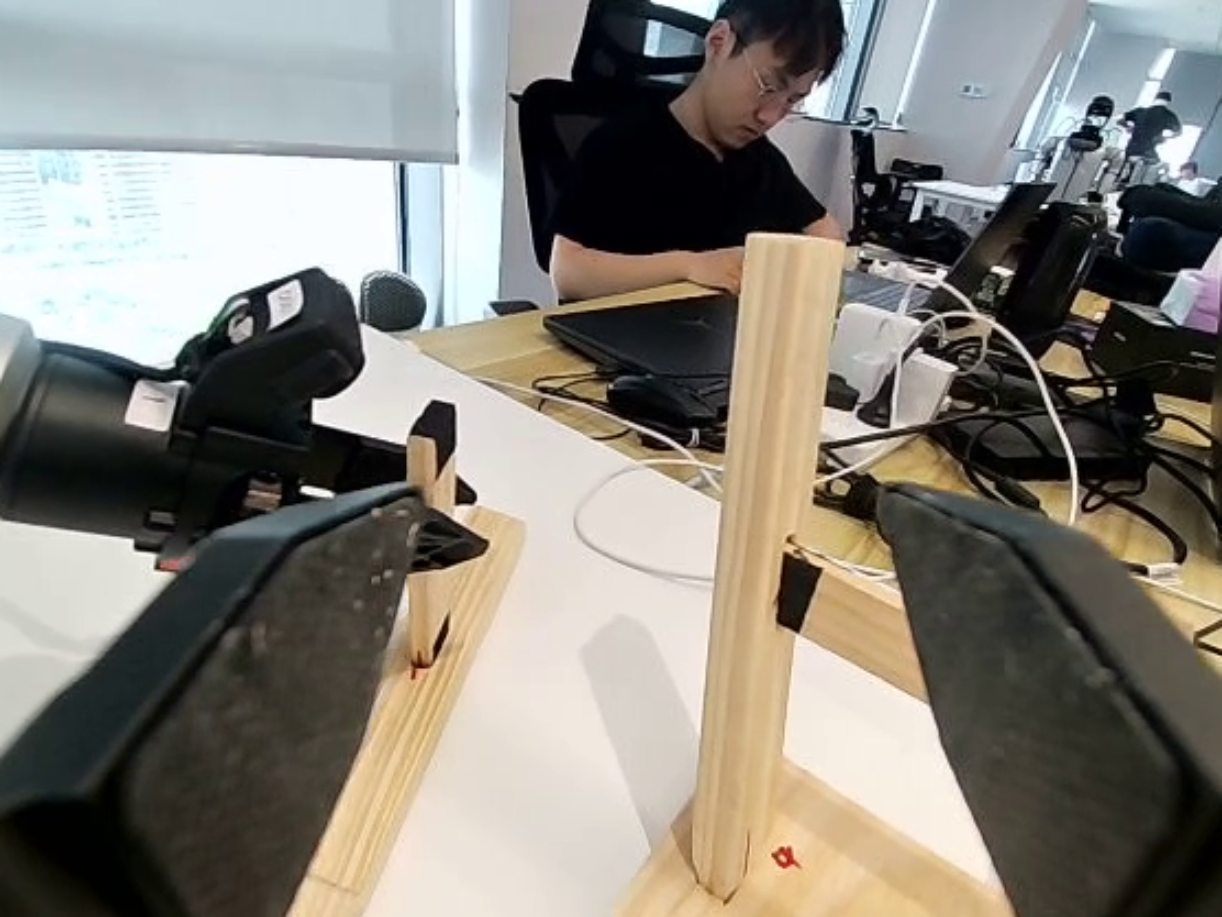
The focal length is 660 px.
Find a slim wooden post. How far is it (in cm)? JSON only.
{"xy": [792, 271], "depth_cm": 18.6}
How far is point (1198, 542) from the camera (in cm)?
56.6
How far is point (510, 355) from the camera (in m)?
0.698
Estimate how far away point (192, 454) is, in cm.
19.5
